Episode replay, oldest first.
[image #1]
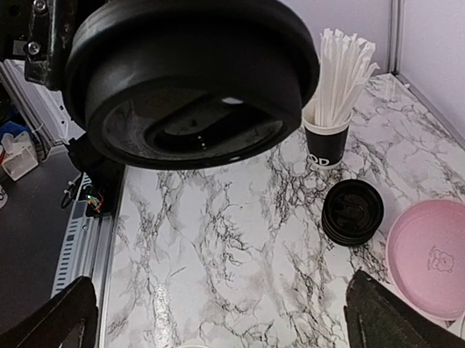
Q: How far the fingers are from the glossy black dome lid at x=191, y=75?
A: 7.2 centimeters
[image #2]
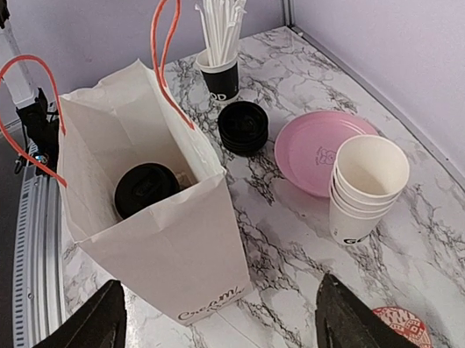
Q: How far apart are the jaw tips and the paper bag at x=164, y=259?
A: 14.7 centimeters
